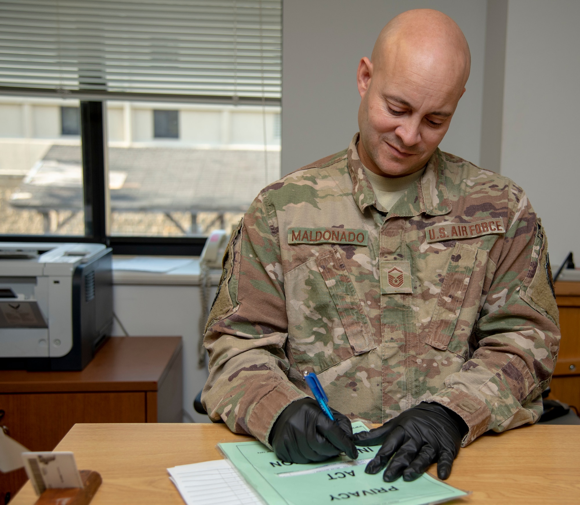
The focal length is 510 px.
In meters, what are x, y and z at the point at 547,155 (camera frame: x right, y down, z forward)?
(0.94, -0.35, 1.85)

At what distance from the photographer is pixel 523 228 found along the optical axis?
1012 millimetres

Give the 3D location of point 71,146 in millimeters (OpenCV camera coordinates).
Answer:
(-1011, -489, 2342)

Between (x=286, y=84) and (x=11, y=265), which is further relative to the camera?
(x=286, y=84)

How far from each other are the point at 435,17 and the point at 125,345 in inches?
60.9

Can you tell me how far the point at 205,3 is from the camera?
2.08 meters

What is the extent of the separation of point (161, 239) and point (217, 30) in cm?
95

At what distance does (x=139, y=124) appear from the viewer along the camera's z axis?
7.80 feet

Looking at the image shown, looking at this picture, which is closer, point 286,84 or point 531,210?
point 531,210

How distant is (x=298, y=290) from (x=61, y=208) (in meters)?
1.74

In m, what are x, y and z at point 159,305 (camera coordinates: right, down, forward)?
(-0.53, 0.21, 2.06)

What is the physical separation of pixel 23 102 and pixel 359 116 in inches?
75.7

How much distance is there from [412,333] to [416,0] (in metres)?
1.50

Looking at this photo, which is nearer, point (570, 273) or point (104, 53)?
point (570, 273)

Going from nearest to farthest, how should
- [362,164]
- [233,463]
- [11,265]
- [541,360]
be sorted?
1. [233,463]
2. [541,360]
3. [362,164]
4. [11,265]

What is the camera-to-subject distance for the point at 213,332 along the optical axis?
3.11 ft

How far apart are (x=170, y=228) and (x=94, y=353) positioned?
79 cm

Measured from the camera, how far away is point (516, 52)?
1.80 meters

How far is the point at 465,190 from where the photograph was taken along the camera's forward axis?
1061mm

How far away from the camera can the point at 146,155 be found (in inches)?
94.1

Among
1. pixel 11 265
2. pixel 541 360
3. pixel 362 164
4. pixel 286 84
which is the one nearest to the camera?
pixel 541 360

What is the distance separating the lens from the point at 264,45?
6.91 ft

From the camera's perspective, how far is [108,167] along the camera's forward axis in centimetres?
236
